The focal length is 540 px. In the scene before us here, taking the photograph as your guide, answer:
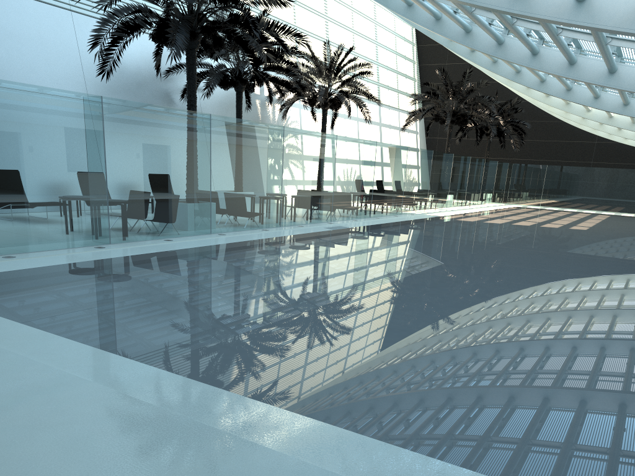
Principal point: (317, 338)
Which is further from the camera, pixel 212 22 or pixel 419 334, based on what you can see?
pixel 212 22

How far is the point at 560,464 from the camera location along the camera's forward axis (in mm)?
3400

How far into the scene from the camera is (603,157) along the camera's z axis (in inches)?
1363

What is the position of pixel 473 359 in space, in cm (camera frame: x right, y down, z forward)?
(151, 21, 525)

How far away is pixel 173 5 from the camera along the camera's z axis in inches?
475

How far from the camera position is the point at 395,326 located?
621cm

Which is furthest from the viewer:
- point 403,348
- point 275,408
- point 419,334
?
point 419,334

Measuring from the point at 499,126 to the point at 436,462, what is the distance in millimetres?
34491

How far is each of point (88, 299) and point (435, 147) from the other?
37.9 meters

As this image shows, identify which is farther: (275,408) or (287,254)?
(287,254)

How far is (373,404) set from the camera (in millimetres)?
4112

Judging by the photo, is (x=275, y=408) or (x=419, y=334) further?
(x=419, y=334)

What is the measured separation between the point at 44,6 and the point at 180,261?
11513 mm

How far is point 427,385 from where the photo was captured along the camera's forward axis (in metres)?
4.54

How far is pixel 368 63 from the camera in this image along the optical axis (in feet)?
75.5

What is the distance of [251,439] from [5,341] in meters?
2.93

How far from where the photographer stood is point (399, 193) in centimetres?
2149

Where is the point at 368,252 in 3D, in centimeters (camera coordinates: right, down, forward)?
(111, -187, 1172)

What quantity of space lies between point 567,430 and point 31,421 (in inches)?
143

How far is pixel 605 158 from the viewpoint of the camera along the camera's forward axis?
34580 mm

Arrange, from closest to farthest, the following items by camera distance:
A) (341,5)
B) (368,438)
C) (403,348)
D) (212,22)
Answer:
(368,438)
(403,348)
(212,22)
(341,5)

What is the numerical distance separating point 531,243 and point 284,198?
701cm

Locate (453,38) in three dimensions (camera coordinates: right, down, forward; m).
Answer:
(3.69, -8.13, 14.65)
